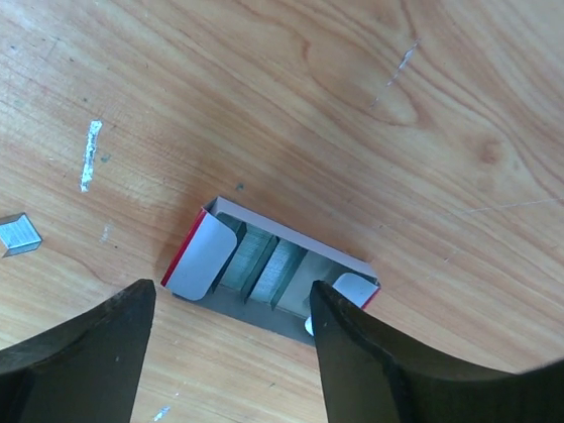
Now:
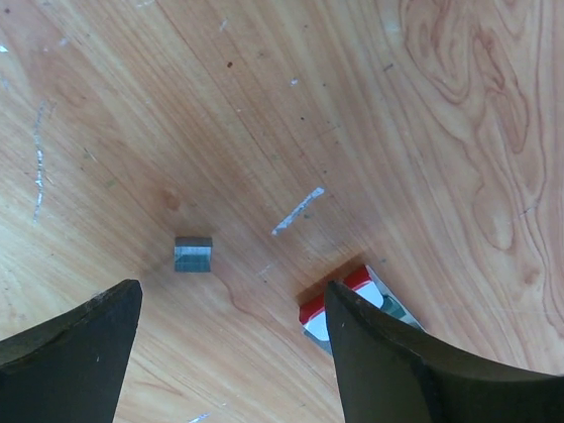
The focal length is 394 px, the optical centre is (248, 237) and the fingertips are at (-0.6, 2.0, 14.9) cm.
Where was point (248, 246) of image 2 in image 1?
[68, 212]
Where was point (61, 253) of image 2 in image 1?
out of view
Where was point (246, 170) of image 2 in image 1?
[2, 127]
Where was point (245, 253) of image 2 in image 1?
[71, 221]
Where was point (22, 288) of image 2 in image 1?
out of view
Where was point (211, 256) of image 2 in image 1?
[38, 233]
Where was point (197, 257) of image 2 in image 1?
[25, 237]
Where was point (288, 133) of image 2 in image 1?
[10, 70]
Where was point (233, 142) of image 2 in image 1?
out of view
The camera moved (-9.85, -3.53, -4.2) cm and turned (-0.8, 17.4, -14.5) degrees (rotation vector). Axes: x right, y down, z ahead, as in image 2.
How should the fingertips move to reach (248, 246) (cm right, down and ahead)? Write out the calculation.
Match in image 1: (68, 212)
Lens distortion: small
Without the rotation = (68, 212) rotated by (0.8, -17.4, 14.5) degrees = (-88, 129)
Disparity in x = -88 − 248 = -336 px
Pixels from centre = -88 − 248 = -336 px
Depth = (focal length × move right − pixels from centre × move ahead) / disparity = (394 × (-9.85) − (-336) × (-4.2)) / (-336) = (-3880.9 − 1411.2) / (-336) = -5292.1 / (-336) = 15.8 cm
Right of the camera = (x − centre x) × depth / focal length = (248 − 248) × 15.8 / 394 = 0.0 cm
Down from the camera = (y − centre y) × depth / focal length = (246 − 237) × 15.8 / 394 = 0.4 cm
Offset = (right, down, depth) − fingertips = (0.0, 0.4, 15.8) − (-0.6, 2.0, 14.9) = (0.6, -1.6, 0.9) cm
Between the fingers? no
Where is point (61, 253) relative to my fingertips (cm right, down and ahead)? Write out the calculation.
Match in image 1: out of view, so can't triangulate
Estimated depth ≈ 14.5 cm
Right of the camera = (x − centre x) × depth / focal length = (61 − 248) × 14.5 / 394 = -6.9 cm
Down from the camera = (y − centre y) × depth / focal length = (253 − 237) × 14.5 / 394 = 0.6 cm
Offset = (right, down, depth) − fingertips = (-6.9, 0.6, 14.5) − (-0.6, 2.0, 14.9) = (-6.3, -1.4, -0.4) cm
Between the fingers? no
